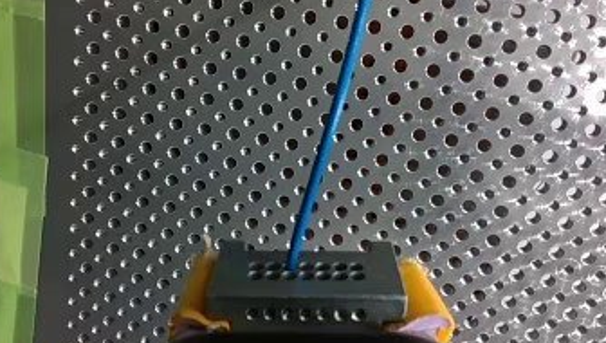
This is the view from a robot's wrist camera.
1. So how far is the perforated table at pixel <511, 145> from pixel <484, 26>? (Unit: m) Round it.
0.07 m
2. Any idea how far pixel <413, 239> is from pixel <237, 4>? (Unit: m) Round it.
0.19 m
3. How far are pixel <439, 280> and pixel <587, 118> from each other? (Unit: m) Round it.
0.14 m
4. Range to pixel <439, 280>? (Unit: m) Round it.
0.37 m
